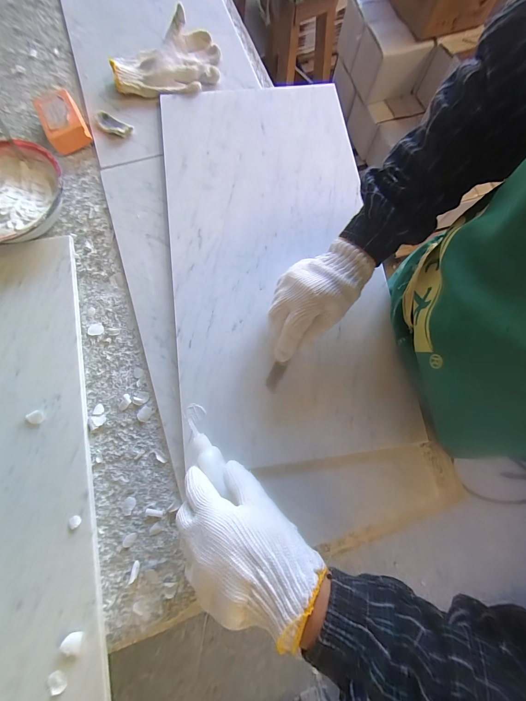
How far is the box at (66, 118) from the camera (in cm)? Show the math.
Opposite edges: (46, 91), (76, 152)
Physical span ≈ 11.0 cm
Apparent span = sqrt((76 - 46)^2 + (152 - 91)^2) = 68 px
Focal length ≈ 280 px
Depth = focal length * physical span / apparent span = 280 * 11.0 / 68 = 45.3 cm
